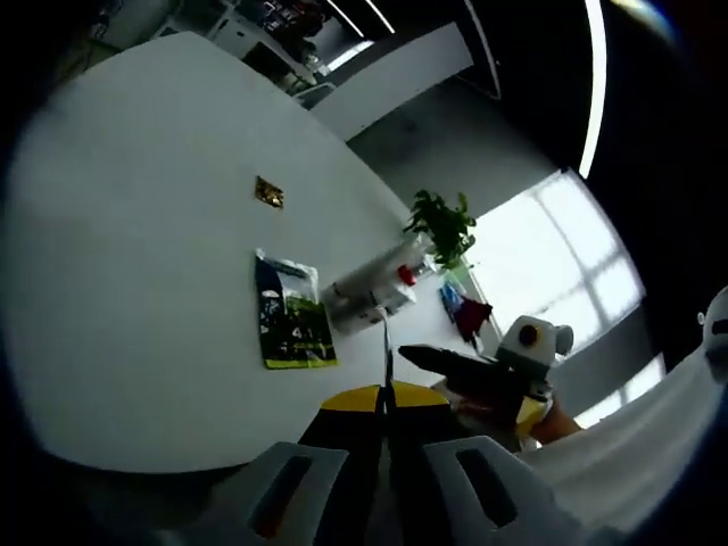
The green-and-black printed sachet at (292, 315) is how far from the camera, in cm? Maybe 29.8cm.
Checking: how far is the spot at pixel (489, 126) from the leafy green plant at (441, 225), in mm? About 2558mm.
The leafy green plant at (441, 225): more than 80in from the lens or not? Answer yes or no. No.
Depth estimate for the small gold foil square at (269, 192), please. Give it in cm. Maybe 38.7cm.
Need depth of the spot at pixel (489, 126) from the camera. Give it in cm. Around 244.9cm.
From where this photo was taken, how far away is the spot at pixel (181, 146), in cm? Around 23.9cm.
